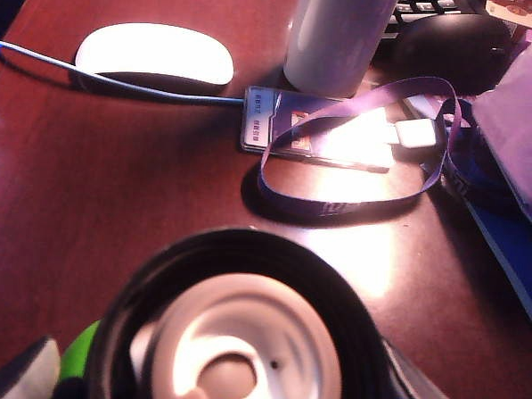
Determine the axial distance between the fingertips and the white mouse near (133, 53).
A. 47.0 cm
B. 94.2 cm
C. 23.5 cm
C.
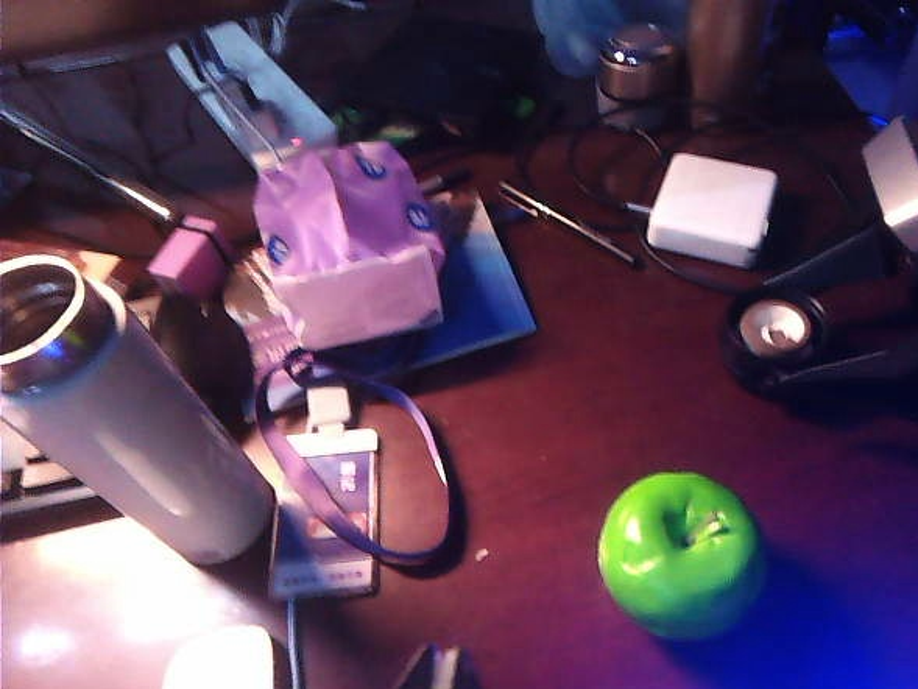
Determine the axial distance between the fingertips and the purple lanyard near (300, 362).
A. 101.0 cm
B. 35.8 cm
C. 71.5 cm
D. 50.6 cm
B.
